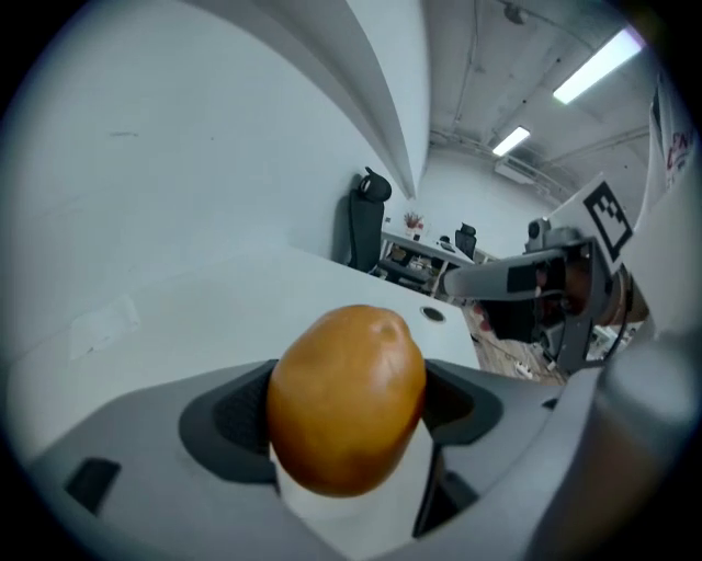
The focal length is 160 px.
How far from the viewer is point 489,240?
3.592 m

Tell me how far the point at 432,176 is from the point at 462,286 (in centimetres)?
490.1

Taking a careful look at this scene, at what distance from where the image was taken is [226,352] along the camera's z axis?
17.0 centimetres

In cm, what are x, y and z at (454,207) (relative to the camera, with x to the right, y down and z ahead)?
(273.1, -191.6, 369.7)

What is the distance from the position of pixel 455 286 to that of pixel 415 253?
3.582 feet

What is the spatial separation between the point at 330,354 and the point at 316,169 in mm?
649

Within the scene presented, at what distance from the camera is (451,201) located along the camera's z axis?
367.2cm

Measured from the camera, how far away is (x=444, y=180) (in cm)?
355.0

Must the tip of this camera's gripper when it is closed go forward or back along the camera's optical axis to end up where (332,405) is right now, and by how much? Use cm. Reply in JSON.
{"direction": "back", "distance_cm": 6.0}

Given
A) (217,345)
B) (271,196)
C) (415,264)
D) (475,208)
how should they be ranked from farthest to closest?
(475,208) > (415,264) > (271,196) > (217,345)

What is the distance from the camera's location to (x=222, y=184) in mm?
275

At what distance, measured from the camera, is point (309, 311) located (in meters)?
0.279

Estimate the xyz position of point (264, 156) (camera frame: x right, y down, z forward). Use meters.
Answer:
(-0.217, -0.319, 0.335)

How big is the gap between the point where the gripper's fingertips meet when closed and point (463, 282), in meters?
0.097

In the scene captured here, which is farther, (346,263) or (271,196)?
(346,263)

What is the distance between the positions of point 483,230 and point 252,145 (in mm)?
5092

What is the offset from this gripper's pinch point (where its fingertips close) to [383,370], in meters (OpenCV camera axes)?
(0.005, -0.019, -0.052)

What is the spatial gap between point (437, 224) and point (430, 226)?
7.30 inches

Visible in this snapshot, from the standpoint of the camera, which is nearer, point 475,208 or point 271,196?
point 271,196

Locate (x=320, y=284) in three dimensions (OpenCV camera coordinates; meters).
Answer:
(-0.066, 0.008, 0.368)

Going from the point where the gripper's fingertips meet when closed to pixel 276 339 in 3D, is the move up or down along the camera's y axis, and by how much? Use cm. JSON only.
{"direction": "down", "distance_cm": 2.8}

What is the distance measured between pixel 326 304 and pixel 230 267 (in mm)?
244

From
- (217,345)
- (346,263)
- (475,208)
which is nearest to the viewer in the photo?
(217,345)

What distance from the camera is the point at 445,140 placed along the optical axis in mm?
2904

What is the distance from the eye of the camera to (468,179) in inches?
129.99

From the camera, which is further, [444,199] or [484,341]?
[444,199]

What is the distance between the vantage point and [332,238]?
857mm
